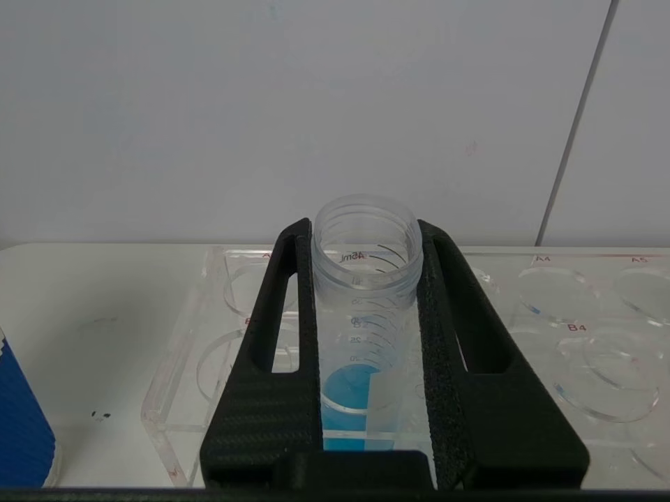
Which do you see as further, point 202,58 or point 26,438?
point 202,58

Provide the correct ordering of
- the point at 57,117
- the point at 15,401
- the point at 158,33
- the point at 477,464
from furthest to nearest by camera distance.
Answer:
the point at 57,117 → the point at 158,33 → the point at 15,401 → the point at 477,464

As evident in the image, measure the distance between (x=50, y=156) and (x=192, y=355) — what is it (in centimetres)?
16.0

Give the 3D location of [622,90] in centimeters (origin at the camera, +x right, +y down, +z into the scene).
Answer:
(15.7, -8.8, 24.7)

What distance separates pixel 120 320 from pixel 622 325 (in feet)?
0.964

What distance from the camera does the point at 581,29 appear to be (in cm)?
22.8

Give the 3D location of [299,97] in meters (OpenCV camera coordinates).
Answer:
(-0.020, -0.087, 0.254)

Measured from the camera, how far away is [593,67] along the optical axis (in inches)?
9.42

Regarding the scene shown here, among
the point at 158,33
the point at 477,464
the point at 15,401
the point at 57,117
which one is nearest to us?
the point at 477,464

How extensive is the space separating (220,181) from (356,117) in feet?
0.320

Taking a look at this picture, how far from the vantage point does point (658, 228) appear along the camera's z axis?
12.06 inches

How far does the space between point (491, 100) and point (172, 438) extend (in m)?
0.246

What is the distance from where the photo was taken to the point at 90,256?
318 mm

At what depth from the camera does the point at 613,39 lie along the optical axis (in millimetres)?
231

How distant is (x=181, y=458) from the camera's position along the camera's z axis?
0.695ft

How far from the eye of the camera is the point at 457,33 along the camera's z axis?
0.230 metres

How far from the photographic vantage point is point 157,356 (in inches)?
10.24

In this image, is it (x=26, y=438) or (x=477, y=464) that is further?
(x=26, y=438)

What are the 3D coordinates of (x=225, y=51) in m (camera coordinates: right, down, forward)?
(-0.059, -0.107, 0.238)

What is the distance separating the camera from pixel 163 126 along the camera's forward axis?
26.8cm

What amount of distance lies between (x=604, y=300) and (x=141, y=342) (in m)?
0.274

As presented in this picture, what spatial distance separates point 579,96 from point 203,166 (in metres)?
0.223

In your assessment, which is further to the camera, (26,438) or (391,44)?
(391,44)
